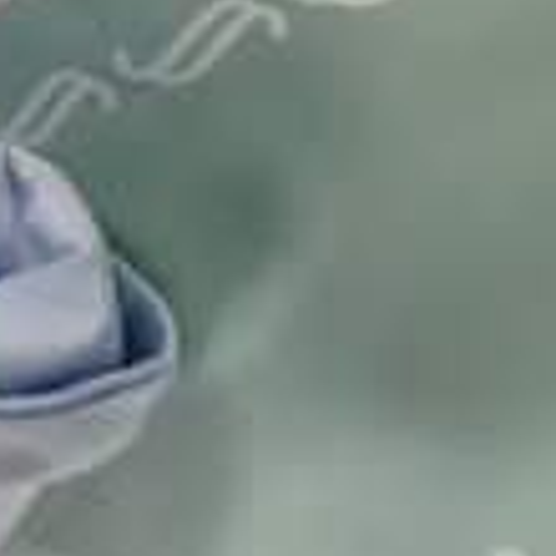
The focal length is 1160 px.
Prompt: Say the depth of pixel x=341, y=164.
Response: The depth is 18.5cm.

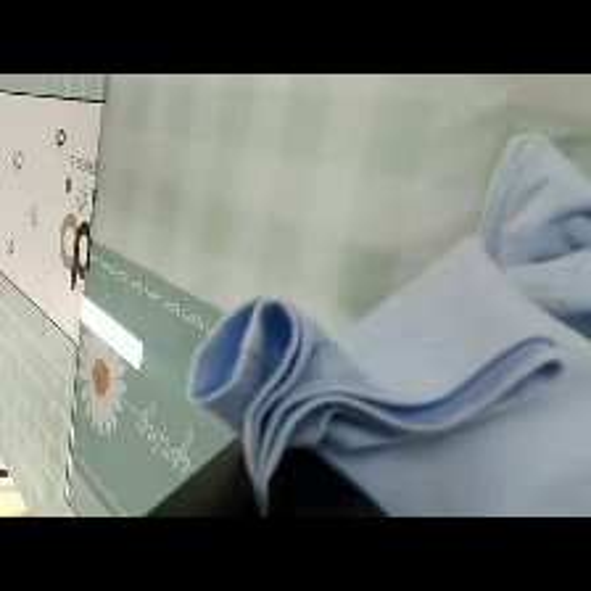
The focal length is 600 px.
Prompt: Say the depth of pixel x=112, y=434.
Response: The depth is 61.4cm.

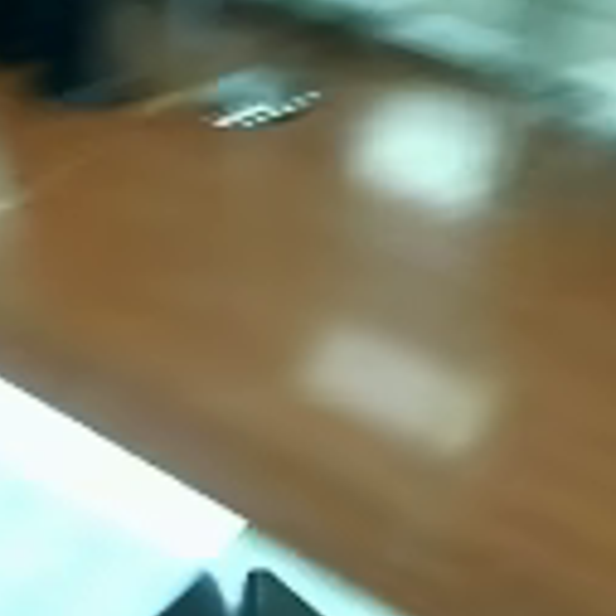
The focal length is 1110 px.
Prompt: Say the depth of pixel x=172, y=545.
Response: The depth is 81.6cm.

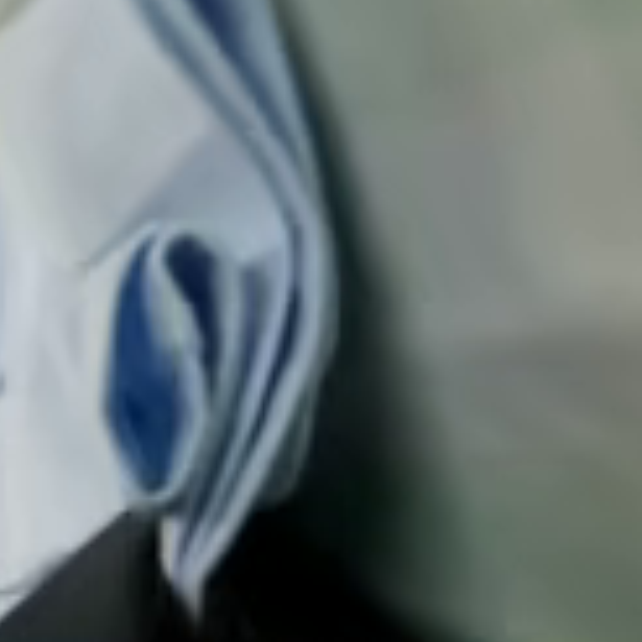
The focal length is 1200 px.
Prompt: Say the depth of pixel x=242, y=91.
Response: The depth is 14.5cm.

